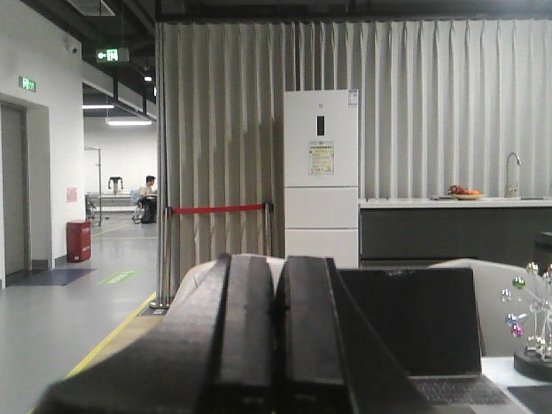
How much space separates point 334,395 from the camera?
71 mm

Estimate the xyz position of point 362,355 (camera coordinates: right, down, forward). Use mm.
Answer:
(16, 27, 80)

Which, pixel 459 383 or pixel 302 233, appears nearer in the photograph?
pixel 459 383

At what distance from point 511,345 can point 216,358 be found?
4.032 feet

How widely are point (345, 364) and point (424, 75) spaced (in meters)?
4.261

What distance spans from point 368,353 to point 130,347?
0.042 meters

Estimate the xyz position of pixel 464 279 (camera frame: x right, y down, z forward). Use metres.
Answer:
(0.381, 0.146, 0.890)

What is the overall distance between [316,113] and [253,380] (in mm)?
3344

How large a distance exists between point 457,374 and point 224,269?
2.948 feet

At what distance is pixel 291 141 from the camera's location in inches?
131.96

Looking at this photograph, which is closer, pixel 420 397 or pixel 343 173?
pixel 420 397

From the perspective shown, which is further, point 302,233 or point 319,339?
point 302,233

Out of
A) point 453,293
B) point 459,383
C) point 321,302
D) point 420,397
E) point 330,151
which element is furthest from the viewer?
point 330,151

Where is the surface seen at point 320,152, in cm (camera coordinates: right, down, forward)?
(34.3, -41.9, 334.5)

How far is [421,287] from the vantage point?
2.908ft

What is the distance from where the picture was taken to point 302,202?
11.120 feet

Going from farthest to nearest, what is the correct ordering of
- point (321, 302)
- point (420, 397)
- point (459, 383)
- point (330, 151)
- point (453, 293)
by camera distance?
point (330, 151)
point (453, 293)
point (459, 383)
point (321, 302)
point (420, 397)

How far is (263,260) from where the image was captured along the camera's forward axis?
0.113 meters

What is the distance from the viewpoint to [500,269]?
1178mm

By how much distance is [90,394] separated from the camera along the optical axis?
0.216 feet

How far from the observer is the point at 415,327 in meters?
0.878

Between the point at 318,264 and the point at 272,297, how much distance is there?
0.052ft

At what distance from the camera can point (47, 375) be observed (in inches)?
103.10
